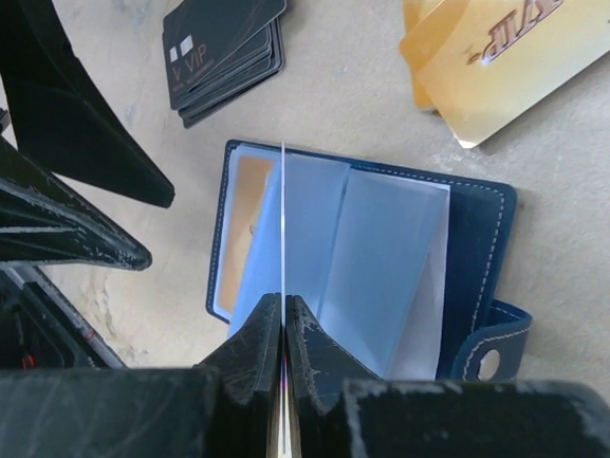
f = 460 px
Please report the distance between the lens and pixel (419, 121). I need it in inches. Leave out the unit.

7.5

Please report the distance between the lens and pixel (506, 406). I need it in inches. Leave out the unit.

1.3

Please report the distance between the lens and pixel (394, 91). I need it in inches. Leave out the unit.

7.7

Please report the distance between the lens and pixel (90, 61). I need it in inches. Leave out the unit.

14.6

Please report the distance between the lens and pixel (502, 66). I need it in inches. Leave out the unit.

6.3

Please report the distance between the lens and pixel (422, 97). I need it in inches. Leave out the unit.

7.0

